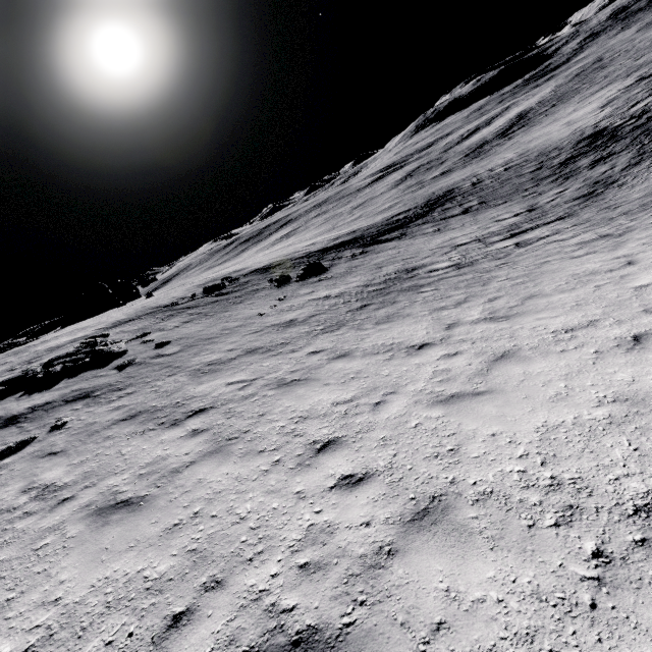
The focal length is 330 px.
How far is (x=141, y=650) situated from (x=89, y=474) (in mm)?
4597

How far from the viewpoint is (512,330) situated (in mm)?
7871

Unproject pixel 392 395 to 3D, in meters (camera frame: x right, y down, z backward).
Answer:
(1.34, 1.40, -6.55)

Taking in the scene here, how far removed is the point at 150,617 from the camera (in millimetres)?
3412

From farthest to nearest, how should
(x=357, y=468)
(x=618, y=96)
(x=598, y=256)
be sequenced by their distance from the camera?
(x=618, y=96) → (x=598, y=256) → (x=357, y=468)

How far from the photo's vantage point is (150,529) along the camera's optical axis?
4.66m

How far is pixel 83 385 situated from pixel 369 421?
40.3 feet

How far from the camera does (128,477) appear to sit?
6.12m

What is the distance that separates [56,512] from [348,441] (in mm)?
5183

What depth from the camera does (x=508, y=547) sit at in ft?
10.1

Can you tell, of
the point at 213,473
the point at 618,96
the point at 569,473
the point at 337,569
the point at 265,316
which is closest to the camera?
the point at 337,569

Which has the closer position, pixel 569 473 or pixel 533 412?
pixel 569 473

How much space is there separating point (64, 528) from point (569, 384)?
8345 mm

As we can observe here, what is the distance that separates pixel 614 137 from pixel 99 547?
38921 millimetres

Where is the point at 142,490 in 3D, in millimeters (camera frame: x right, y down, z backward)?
(-3164, 2831, -5609)

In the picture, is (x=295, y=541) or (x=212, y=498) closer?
(x=295, y=541)

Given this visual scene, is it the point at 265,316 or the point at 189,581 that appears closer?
the point at 189,581

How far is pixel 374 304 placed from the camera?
553 inches

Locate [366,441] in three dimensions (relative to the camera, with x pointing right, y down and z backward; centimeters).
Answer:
(66, 189, -533)

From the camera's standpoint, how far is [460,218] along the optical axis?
2614 cm

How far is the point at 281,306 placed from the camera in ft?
59.6

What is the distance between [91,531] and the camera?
4.94m

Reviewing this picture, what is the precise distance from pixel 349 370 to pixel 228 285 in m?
21.7
